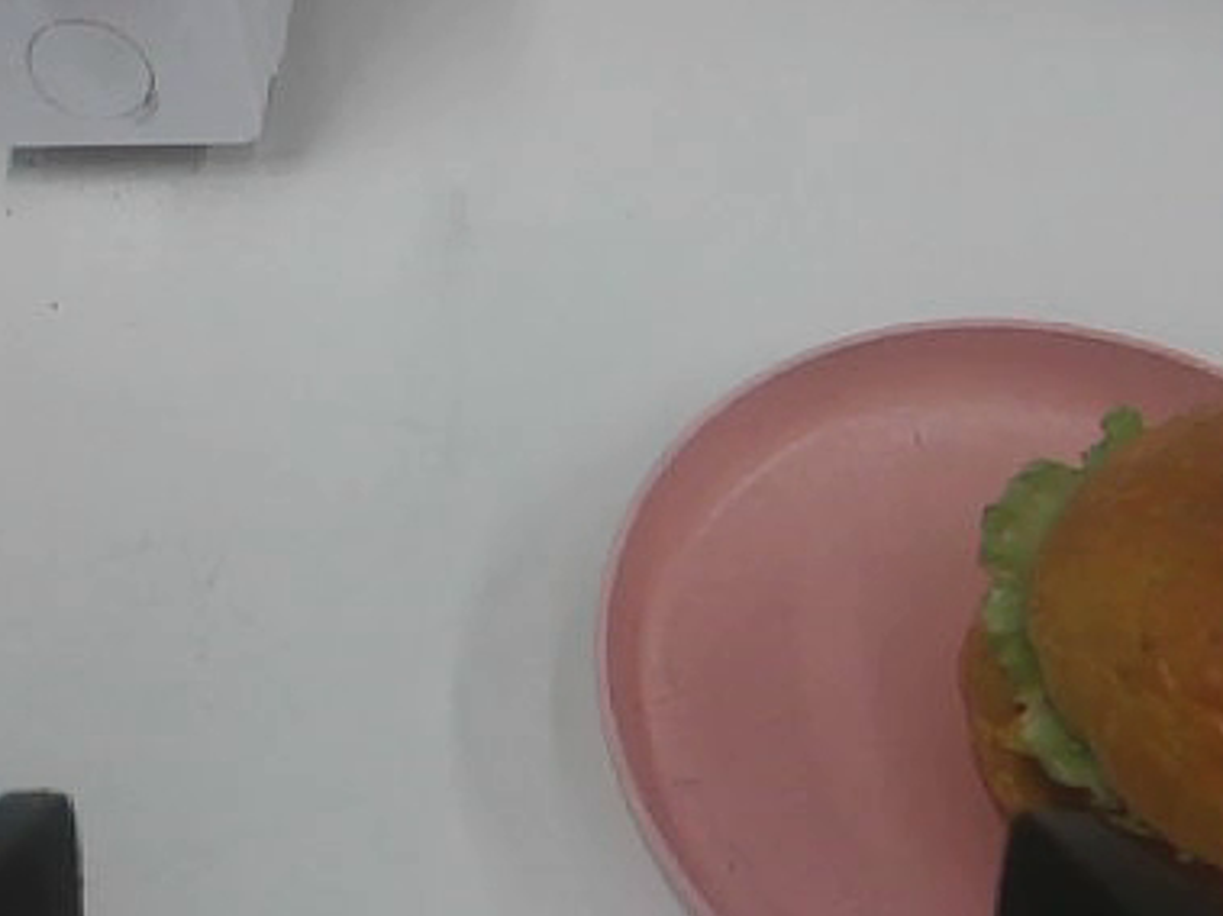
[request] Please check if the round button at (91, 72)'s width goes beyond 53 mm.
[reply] Nope.
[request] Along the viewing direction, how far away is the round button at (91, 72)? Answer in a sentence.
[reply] Its depth is about 475 mm.
